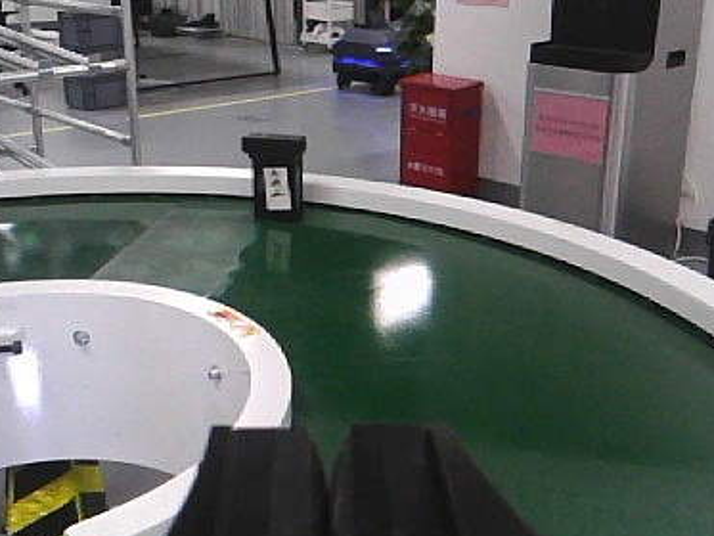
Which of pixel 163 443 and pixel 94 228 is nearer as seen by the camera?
pixel 163 443

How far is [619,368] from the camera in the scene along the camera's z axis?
1001 mm

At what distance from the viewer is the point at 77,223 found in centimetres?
146.5

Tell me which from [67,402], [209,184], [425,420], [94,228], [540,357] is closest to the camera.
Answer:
[425,420]

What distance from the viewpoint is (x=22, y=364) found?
1.119m

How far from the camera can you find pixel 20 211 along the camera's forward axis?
4.976 ft

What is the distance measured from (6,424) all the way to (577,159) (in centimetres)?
242.5

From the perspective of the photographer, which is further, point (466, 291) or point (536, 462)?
point (466, 291)

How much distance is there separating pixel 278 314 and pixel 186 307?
125 mm

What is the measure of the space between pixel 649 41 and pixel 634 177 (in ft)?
1.439

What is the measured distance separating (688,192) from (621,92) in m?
0.598

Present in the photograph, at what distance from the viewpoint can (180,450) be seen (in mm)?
1112

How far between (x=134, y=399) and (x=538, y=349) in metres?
0.472

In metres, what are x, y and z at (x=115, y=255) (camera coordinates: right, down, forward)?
(-0.342, -0.017, 1.329)

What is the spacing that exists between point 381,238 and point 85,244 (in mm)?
434

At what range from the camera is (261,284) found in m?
1.228

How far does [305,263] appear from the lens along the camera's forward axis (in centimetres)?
130.1

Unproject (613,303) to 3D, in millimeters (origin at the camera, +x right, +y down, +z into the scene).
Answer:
(308, 43, 1159)

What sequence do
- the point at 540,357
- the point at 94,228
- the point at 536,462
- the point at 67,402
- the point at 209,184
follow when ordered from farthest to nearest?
1. the point at 209,184
2. the point at 94,228
3. the point at 67,402
4. the point at 540,357
5. the point at 536,462

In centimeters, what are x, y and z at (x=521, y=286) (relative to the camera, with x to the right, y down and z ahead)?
(20.8, 2.3, 121.4)

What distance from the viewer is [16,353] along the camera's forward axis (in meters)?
1.108

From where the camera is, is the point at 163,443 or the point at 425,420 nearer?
the point at 425,420

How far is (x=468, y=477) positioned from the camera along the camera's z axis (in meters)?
0.109
